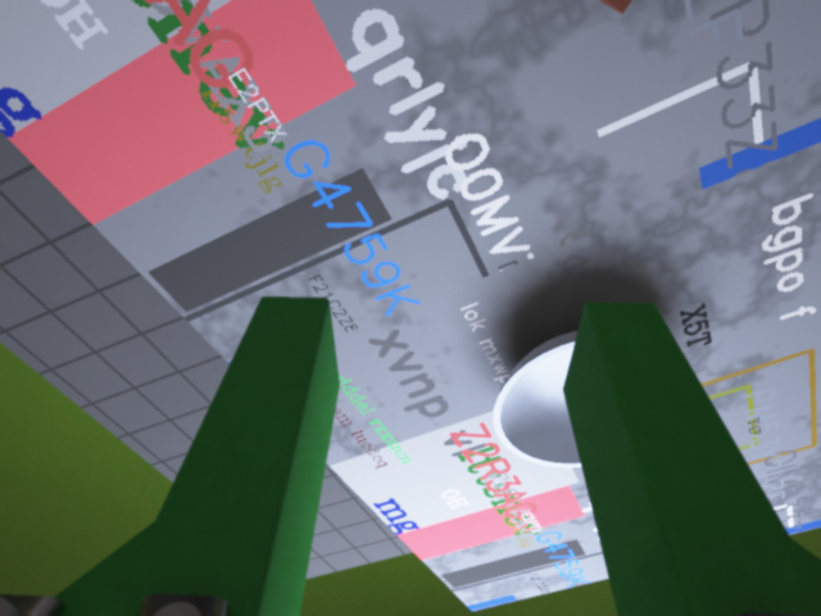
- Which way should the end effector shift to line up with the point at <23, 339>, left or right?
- left
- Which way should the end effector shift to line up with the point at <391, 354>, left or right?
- left
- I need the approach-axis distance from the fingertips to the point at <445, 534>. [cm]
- about 11.9 centimetres
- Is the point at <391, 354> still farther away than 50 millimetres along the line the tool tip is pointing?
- yes
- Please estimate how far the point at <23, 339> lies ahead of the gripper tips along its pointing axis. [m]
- about 0.114 metres
